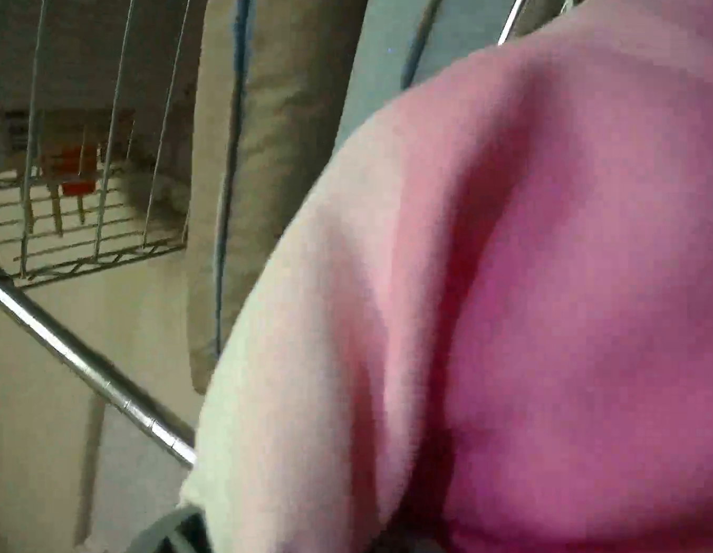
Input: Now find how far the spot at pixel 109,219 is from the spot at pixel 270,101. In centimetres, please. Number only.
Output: 87.7
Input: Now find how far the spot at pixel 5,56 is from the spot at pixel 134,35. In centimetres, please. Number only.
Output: 19.6
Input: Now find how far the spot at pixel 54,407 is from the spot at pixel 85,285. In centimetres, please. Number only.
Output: 47.0
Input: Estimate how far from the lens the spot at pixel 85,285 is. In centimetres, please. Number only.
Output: 116.4
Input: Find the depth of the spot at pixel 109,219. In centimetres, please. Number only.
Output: 104.8
